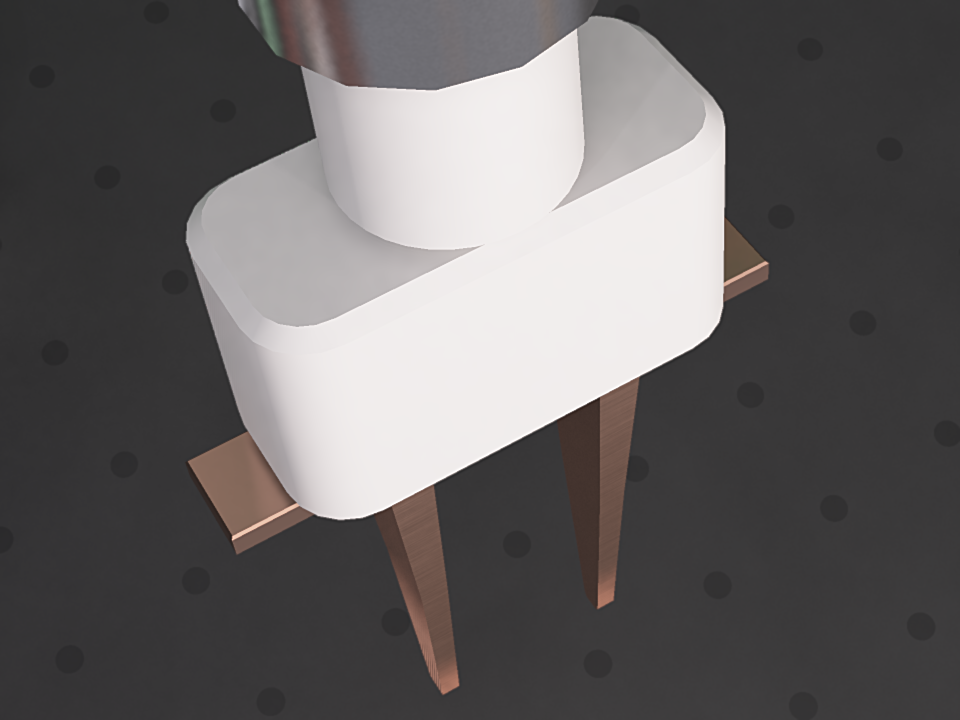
pixel (241, 287) camera range	0.343 metres
pixel (222, 711) camera range	0.650 metres
pixel (177, 527) camera range	0.670 metres
pixel (204, 214) camera range	0.354 metres
pixel (46, 304) camera range	0.697 metres
pixel (417, 208) camera range	0.333 metres
depth to pixel (278, 19)	0.301 metres
